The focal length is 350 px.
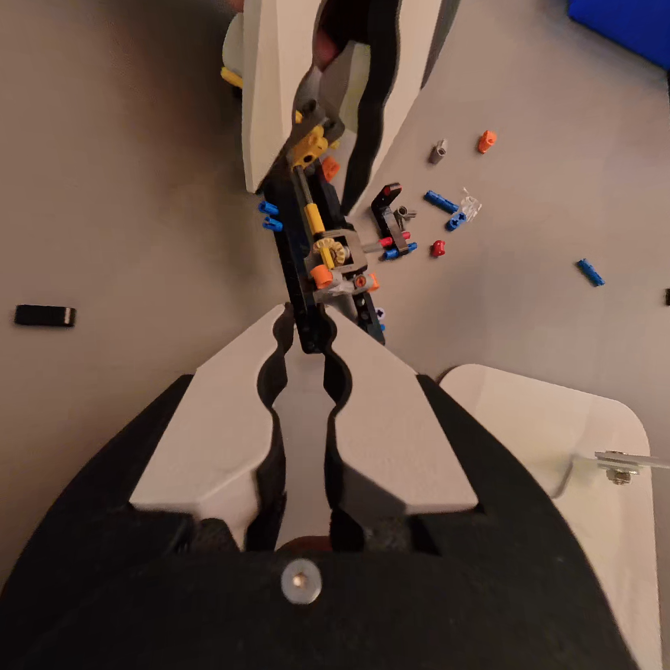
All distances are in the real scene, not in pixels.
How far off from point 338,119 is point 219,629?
0.690 ft

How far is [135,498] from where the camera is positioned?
0.198 ft

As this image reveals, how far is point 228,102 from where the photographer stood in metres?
0.211

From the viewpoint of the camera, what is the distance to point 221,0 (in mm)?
224

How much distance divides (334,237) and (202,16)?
18.4 cm

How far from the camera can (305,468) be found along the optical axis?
181mm

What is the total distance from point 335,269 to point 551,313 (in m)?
0.187

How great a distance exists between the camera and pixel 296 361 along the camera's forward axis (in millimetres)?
192

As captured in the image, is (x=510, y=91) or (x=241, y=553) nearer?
(x=241, y=553)

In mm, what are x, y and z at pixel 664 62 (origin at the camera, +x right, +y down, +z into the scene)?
(313, -261, 370)

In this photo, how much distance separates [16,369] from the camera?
5.74 inches

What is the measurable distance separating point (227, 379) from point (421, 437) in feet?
0.163

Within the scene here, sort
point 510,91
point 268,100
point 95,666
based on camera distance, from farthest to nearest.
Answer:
point 510,91 → point 268,100 → point 95,666

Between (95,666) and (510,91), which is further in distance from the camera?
(510,91)

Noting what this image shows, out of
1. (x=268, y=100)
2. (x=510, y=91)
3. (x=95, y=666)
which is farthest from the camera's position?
(x=510, y=91)

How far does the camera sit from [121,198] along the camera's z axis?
0.582 ft

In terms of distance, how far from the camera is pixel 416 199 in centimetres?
24.5

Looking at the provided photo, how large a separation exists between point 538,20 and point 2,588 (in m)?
0.533

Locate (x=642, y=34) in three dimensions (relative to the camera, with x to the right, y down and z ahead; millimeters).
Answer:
(277, -272, 349)

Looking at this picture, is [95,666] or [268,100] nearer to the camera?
[95,666]

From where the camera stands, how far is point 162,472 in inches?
2.57

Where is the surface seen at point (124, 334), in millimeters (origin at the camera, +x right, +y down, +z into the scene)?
(-105, 0, 165)

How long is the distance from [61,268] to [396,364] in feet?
0.552
